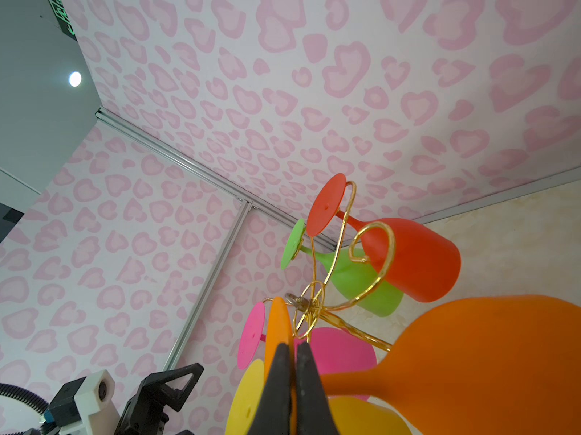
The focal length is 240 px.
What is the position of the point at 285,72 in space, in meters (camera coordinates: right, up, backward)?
(-0.009, 0.256, -0.461)

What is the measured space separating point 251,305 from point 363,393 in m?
0.809

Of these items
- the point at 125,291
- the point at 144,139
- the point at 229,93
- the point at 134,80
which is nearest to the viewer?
the point at 229,93

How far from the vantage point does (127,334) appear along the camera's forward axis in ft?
2.374

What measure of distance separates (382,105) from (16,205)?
9.854ft

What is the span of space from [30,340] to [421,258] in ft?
3.131

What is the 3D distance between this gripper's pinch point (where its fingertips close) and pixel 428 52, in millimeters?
416

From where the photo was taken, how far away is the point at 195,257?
839 mm

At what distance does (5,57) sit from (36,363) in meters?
1.854

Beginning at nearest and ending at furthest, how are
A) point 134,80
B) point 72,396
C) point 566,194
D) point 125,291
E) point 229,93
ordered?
1. point 72,396
2. point 566,194
3. point 229,93
4. point 134,80
5. point 125,291

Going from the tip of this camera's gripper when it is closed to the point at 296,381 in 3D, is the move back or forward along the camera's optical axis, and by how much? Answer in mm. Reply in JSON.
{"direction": "back", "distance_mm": 21}

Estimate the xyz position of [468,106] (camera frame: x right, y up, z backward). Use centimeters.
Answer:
(27.8, 16.3, -38.2)

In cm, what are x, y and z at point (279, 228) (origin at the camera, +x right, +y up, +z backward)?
(-4.3, -4.3, -97.5)

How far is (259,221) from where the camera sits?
3.117 feet

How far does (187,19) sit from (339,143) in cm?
36.9

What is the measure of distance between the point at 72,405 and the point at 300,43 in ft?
1.771

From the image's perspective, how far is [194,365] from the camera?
13.72 inches

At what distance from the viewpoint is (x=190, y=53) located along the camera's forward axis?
51.3 cm

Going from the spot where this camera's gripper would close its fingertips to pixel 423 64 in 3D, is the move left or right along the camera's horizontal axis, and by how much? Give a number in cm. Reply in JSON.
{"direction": "right", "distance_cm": 19.6}

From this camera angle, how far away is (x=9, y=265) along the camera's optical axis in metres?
0.663

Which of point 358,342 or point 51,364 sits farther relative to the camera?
point 51,364

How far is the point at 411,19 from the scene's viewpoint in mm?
323

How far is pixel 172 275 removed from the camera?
802 millimetres

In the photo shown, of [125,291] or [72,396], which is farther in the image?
[125,291]

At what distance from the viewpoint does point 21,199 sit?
2.098m

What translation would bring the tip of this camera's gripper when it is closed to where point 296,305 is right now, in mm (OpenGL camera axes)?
(7, -31, -147)

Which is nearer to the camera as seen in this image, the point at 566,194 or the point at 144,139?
the point at 566,194
